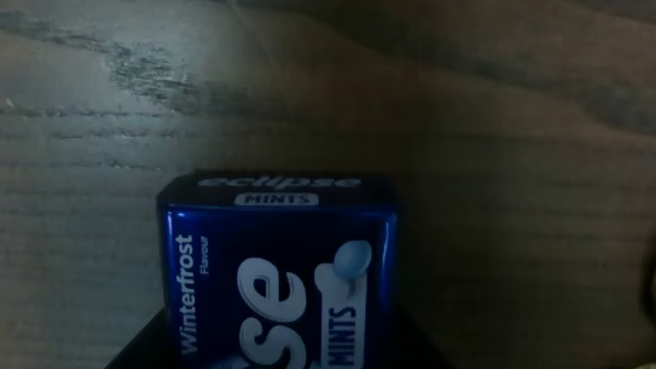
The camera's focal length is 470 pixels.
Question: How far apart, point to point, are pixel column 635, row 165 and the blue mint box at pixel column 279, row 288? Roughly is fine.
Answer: It's about 8cm.

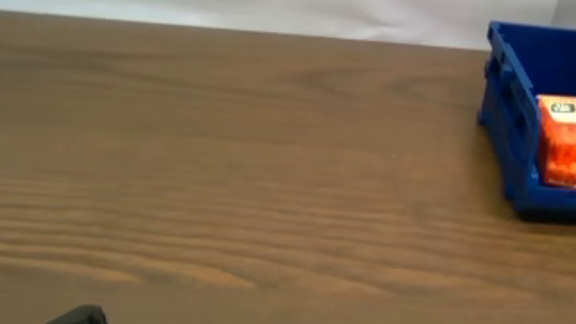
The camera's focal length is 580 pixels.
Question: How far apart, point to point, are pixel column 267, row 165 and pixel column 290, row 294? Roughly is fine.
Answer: It's about 12cm.

